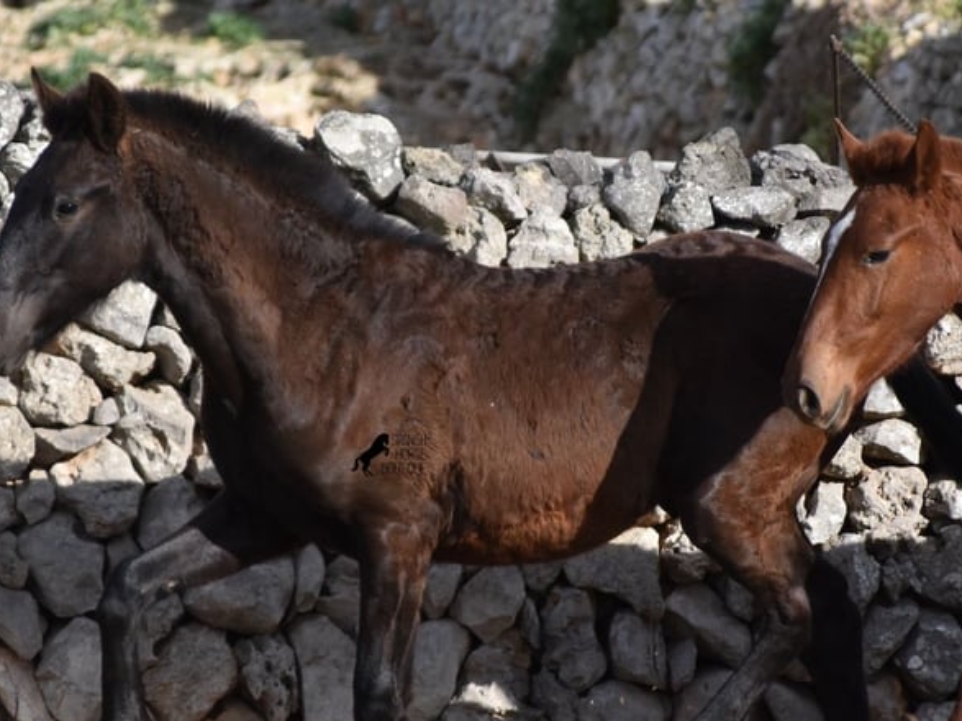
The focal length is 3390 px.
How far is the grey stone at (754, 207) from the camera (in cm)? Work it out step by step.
Opposite edges: (712, 206), (796, 206)
Real span: about 34.3 cm
Apparent span = 796 - 712 = 84 px
Depth = focal length * real span / apparent span = 3390 * 34.3 / 84 = 1384.2 cm
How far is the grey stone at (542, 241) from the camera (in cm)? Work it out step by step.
Opposite edges: (508, 249), (578, 249)
Real span: about 28.4 cm
Apparent span = 578 - 508 = 70 px
Depth = focal length * real span / apparent span = 3390 * 28.4 / 70 = 1375.4 cm
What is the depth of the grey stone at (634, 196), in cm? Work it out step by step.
Opposite edges: (639, 150), (639, 241)
Real span: about 37.5 cm
Apparent span = 241 - 150 = 91 px
Depth = focal length * real span / apparent span = 3390 * 37.5 / 91 = 1397.0 cm
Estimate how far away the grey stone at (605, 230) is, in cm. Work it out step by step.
Opposite edges: (593, 203), (610, 258)
Real span: about 23.6 cm
Apparent span = sqrt((610 - 593)^2 + (258 - 203)^2) = 58 px
Depth = focal length * real span / apparent span = 3390 * 23.6 / 58 = 1379.4 cm
